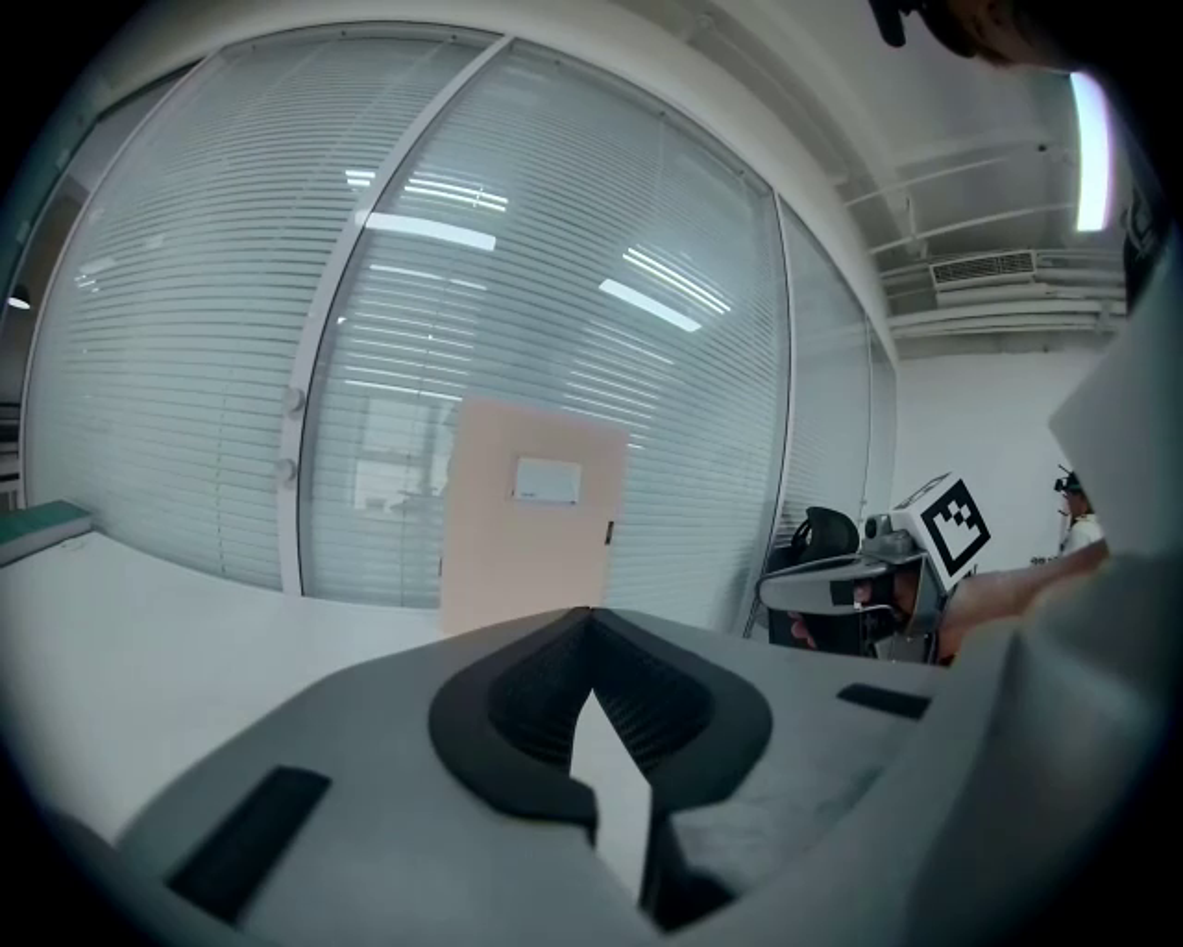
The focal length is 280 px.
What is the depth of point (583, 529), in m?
0.399
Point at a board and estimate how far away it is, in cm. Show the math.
Pixel: (529, 526)
Edge pixels: (444, 513), (611, 536)
Size in pixels = √((611 - 444)² + (536 - 513)²) = 169 px
Real size ≈ 23.7 cm
Distance from the camera = focal length · real size / size in pixels = 280 · 23.7 / 169 = 39.3 cm
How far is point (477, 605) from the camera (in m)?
0.344
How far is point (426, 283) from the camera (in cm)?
35.4
